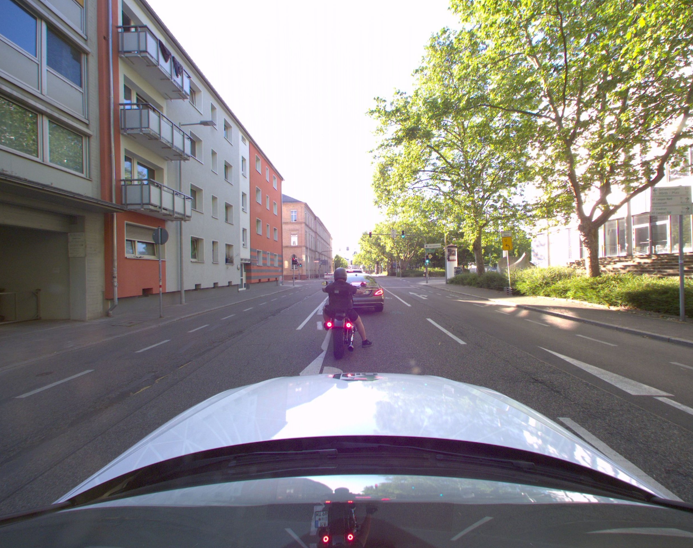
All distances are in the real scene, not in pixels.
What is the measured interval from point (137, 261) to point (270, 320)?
20.6ft

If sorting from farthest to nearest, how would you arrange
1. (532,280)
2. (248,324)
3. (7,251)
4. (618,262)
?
1. (618,262)
2. (532,280)
3. (7,251)
4. (248,324)

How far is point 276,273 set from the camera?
96.8 feet

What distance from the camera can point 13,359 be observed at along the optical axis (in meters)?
5.51

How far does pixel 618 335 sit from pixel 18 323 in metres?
16.6

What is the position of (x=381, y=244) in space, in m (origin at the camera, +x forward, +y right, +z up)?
(60.90, 7.88, 6.64)

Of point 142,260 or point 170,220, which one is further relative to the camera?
point 170,220

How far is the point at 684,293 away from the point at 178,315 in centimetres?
1604

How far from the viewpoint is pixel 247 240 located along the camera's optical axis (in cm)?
2190

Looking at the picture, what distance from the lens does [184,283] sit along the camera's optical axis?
45.3ft

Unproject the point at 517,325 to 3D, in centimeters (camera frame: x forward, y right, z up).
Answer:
(742, 467, -137)

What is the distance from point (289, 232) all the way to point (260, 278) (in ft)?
83.9

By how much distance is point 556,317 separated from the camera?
8.69 m

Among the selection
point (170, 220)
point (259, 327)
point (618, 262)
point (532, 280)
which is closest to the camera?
point (259, 327)

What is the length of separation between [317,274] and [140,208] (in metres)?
51.1

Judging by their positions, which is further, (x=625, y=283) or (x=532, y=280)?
(x=532, y=280)

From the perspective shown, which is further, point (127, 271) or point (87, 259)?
point (127, 271)

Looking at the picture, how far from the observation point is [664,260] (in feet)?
47.9

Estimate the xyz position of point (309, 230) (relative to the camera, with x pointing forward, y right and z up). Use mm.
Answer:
(53774, -7275, 8435)

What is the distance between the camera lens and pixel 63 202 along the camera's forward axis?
26.0 feet

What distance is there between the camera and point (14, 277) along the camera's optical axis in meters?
9.30

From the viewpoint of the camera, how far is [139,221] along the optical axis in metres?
11.0

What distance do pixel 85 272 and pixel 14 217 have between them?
84.5 inches
